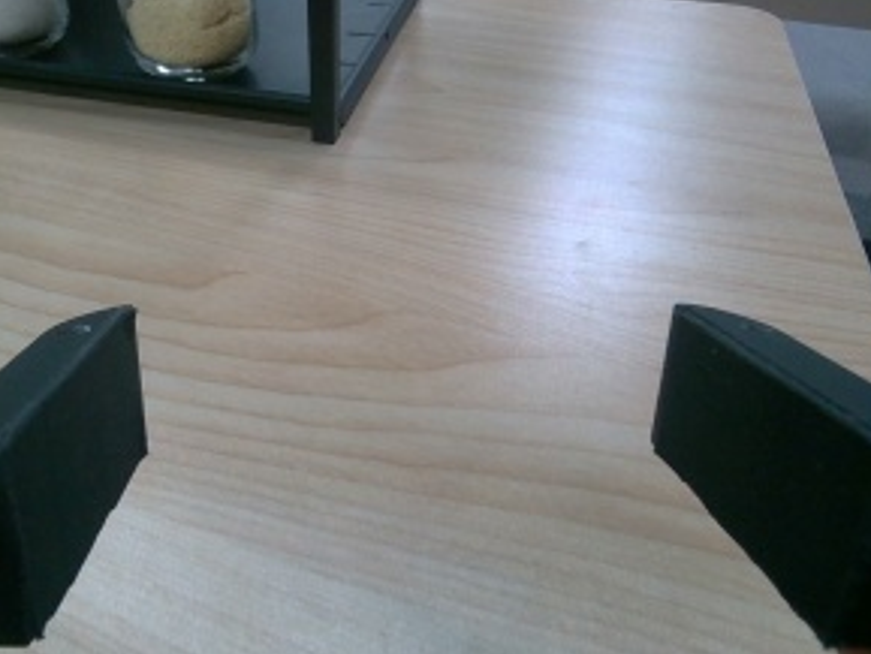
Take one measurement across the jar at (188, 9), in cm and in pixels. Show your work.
Real span ~ 5.6 cm
Edge pixels: (119, 9), (251, 9)
Apparent span = 251 - 119 = 132 px
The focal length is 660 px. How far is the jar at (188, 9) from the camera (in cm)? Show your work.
Depth = focal length * real span / apparent span = 660 * 5.6 / 132 = 28.0 cm
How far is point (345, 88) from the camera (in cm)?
29.2
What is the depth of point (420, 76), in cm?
33.0
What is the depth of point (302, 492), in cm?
15.7
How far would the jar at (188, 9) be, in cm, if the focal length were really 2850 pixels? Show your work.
Depth = focal length * real span / apparent span = 2850 * 5.6 / 132 = 120.9 cm
